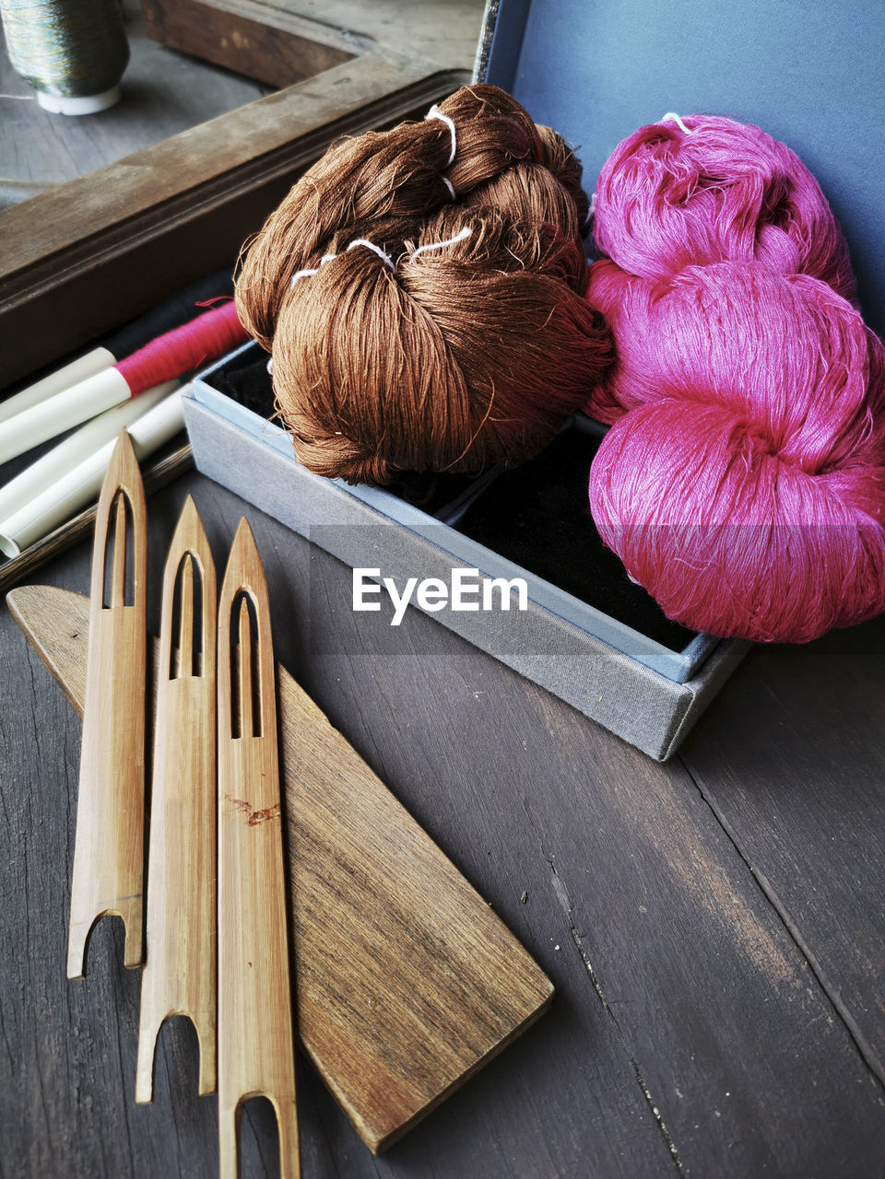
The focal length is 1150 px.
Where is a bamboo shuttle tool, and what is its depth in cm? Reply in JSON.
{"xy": [183, 807], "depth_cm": 38.6}
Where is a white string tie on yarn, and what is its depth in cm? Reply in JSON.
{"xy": [334, 256], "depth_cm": 41.8}
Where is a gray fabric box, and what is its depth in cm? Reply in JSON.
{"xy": [434, 548], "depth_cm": 44.2}
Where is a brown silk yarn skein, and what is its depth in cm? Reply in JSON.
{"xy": [428, 294], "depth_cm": 40.7}
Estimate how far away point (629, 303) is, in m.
0.459
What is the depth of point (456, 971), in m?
0.363
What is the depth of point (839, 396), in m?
0.395
